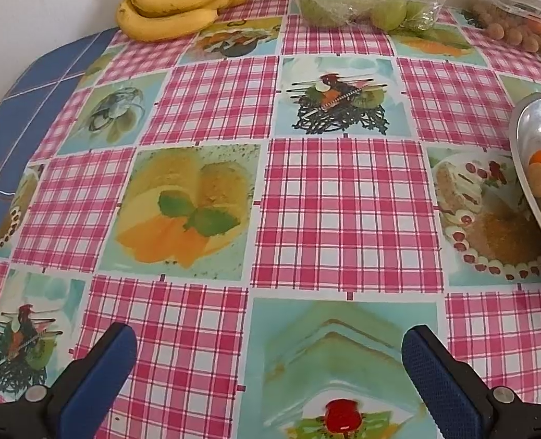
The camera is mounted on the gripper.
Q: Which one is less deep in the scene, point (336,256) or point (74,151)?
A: point (336,256)
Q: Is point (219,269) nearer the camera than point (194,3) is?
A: yes
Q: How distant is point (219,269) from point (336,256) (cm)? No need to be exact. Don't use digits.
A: eight centimetres
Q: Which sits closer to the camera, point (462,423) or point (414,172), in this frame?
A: point (462,423)
